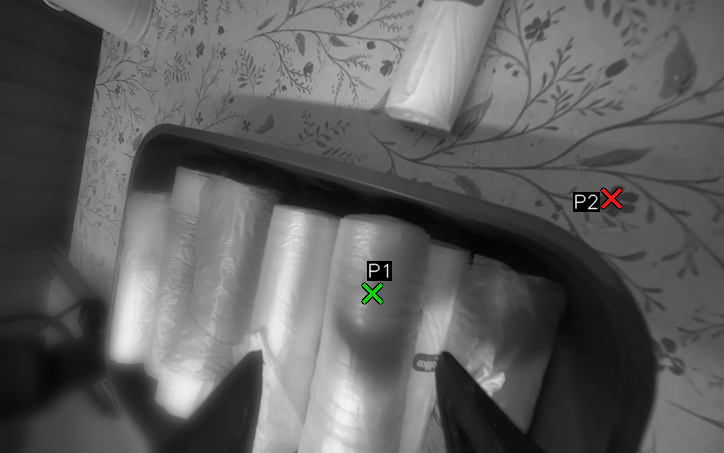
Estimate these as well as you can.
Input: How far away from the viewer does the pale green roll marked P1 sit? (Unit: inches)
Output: 4.4in
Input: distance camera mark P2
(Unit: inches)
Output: 5.5in
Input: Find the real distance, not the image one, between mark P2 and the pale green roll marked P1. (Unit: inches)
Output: 5.6in
